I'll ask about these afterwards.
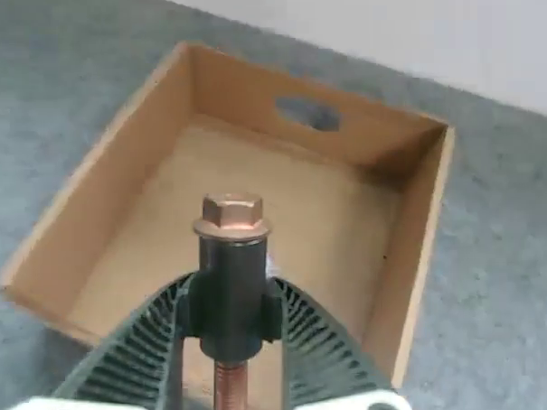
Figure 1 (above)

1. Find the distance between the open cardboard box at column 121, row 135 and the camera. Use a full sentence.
The open cardboard box at column 121, row 135 appears at a camera distance of 24.2 cm.
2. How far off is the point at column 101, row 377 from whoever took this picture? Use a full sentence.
The distance between the lens and the point at column 101, row 377 is 8.2 cm.
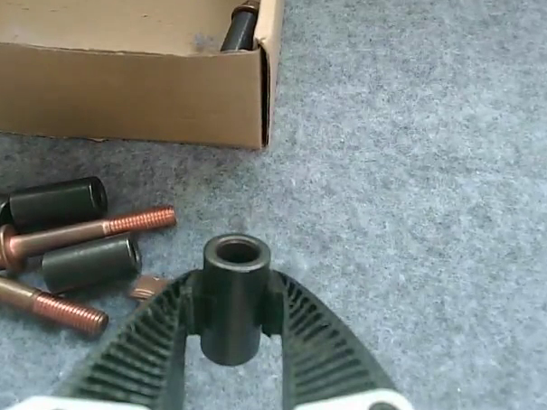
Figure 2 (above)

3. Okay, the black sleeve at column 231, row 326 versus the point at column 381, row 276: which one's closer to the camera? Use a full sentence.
The black sleeve at column 231, row 326 and the point at column 381, row 276 differ in depth, and the closer of them is the black sleeve at column 231, row 326.
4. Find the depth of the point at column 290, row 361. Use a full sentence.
The camera sees the point at column 290, row 361 at a depth of 8.9 cm.
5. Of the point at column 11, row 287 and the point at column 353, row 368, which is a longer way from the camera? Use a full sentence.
In terms of distance to the camera, between the point at column 11, row 287 and the point at column 353, row 368 the larger belongs to the point at column 11, row 287.
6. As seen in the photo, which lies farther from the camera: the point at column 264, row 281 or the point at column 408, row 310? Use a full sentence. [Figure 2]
As for the point at column 264, row 281 and the point at column 408, row 310, the farther away is the point at column 408, row 310.
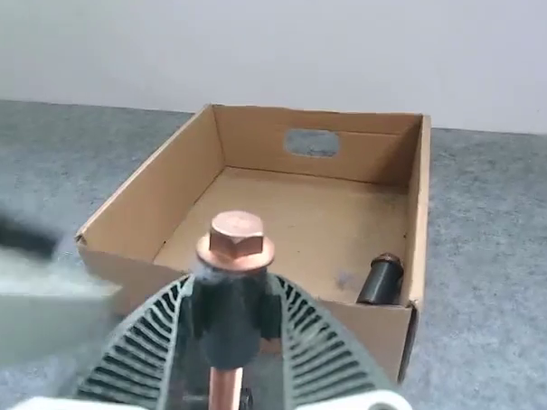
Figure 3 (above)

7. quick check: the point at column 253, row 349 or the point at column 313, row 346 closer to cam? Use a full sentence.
Between the point at column 253, row 349 and the point at column 313, row 346, the one that comes first in depth is the point at column 313, row 346.
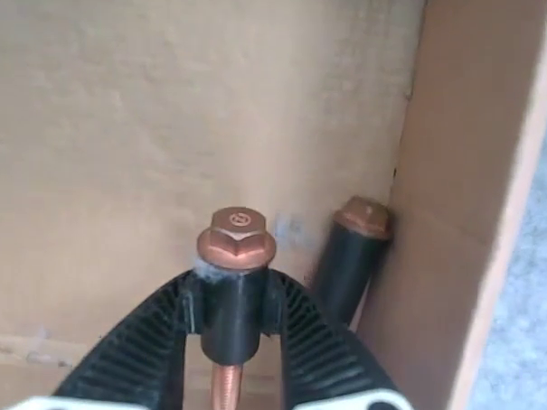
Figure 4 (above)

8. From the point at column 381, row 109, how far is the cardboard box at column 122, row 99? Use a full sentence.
Taking depth into account, the point at column 381, row 109 and the cardboard box at column 122, row 99 are 9.3 cm apart.
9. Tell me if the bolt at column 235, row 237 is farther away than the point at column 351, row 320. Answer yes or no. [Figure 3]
No
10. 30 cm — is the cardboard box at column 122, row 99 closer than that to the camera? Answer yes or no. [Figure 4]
Yes
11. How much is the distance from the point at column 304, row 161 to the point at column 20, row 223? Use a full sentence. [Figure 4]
Between the point at column 304, row 161 and the point at column 20, row 223, the distance is 11.2 cm.
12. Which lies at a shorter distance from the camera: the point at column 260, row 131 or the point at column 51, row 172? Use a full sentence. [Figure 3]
From the camera's viewpoint, the closer of the point at column 260, row 131 and the point at column 51, row 172 is the point at column 260, row 131.
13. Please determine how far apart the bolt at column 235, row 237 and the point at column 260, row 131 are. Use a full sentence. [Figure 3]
The bolt at column 235, row 237 and the point at column 260, row 131 are 28.1 cm apart.
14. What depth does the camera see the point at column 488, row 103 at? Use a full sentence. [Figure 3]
The point at column 488, row 103 is at a depth of 41.8 cm.
